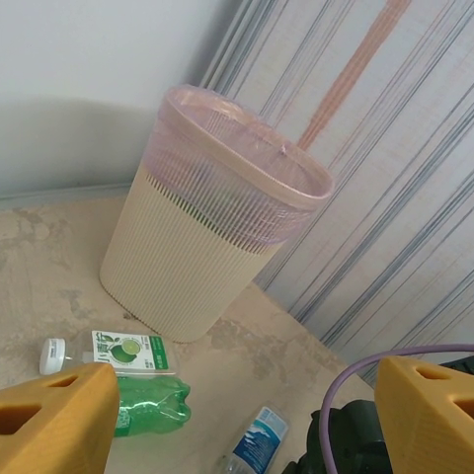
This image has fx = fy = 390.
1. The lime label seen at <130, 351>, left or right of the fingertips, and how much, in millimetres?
137 millimetres left.
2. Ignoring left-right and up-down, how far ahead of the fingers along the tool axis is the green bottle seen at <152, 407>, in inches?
8.7 inches.
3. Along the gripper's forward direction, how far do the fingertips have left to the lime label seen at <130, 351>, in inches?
11.5 inches.
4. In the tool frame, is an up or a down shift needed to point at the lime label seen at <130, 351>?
Down.
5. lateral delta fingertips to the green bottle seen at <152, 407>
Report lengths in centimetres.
9.7 centimetres left.
